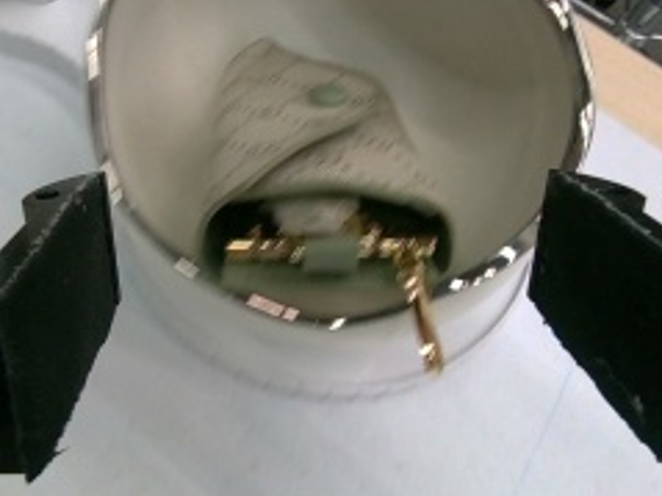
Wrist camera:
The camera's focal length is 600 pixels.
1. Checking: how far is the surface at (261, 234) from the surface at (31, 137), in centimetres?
Roughly 12 centimetres in a straight line.
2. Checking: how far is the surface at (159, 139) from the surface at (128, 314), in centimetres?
Roughly 7 centimetres in a straight line.
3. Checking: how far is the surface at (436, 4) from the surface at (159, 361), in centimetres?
Roughly 14 centimetres in a straight line.
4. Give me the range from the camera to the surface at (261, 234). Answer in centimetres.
The surface at (261, 234) sits about 16 centimetres away.
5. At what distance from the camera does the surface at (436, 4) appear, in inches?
The depth is 6 inches.
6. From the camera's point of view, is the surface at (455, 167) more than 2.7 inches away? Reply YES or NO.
YES
